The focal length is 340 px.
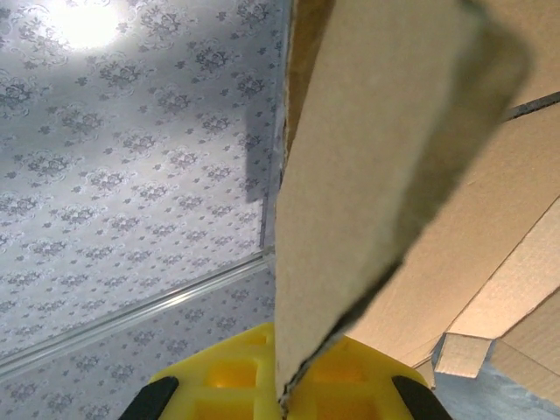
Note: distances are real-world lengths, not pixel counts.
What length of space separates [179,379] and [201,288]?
0.900 metres

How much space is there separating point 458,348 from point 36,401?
87.7cm

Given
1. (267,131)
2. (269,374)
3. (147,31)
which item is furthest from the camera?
(267,131)

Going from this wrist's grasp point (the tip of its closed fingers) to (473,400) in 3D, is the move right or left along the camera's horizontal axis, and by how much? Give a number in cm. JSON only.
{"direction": "right", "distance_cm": 22.1}

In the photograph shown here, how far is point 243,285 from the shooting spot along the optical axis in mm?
950

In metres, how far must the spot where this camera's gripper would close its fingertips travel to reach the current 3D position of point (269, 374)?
0.028

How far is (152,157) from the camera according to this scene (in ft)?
1.877

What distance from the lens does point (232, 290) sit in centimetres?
94.0

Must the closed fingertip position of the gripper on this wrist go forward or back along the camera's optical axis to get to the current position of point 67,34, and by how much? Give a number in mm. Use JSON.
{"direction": "forward", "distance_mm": 300}

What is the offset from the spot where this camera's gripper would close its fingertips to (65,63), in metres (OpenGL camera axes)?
(-0.265, 0.215, -0.319)

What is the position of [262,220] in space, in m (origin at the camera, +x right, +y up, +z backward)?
(-0.047, -0.027, -0.872)

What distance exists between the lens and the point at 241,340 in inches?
3.10

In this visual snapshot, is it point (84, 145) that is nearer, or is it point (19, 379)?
point (84, 145)

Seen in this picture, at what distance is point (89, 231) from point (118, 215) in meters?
0.058

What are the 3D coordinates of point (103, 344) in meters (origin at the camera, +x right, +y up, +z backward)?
(-0.430, -0.324, -0.820)

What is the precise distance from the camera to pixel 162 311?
2.899ft

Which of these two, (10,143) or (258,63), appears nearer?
(10,143)

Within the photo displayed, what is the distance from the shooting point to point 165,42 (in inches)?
17.77

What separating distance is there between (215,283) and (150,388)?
2.974 ft

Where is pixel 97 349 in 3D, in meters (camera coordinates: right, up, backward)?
(-0.441, -0.334, -0.812)

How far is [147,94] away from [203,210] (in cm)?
29.8

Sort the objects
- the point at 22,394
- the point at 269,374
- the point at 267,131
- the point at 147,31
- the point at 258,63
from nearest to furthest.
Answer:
the point at 269,374 → the point at 147,31 → the point at 258,63 → the point at 267,131 → the point at 22,394

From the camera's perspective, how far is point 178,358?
81.6cm

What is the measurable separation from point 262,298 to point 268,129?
19.05 inches

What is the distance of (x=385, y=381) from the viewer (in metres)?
0.061

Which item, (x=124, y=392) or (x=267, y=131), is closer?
(x=267, y=131)

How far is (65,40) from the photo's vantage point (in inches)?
15.60
